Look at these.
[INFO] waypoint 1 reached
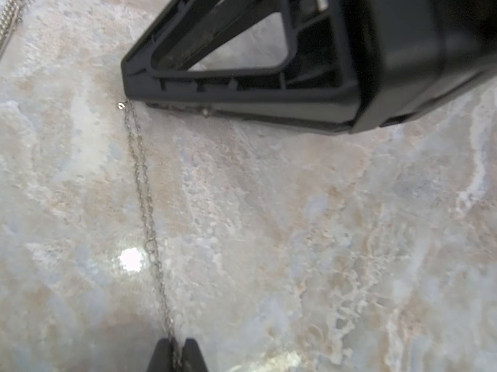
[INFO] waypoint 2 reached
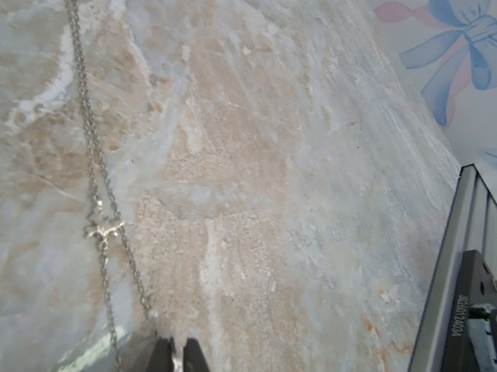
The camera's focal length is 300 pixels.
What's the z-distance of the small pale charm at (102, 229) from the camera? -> 94 mm
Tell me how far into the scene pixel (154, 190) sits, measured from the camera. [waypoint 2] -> 114 mm
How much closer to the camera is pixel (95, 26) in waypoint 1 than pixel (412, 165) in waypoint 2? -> 208 mm
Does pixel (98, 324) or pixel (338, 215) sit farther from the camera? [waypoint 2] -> pixel (338, 215)
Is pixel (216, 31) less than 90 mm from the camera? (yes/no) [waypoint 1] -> no
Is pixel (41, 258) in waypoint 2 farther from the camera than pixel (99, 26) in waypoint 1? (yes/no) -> no
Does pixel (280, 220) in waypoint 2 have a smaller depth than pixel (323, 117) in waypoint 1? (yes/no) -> no
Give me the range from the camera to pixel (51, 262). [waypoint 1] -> 90 mm
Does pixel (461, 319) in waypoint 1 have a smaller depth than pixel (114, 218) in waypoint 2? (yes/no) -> no
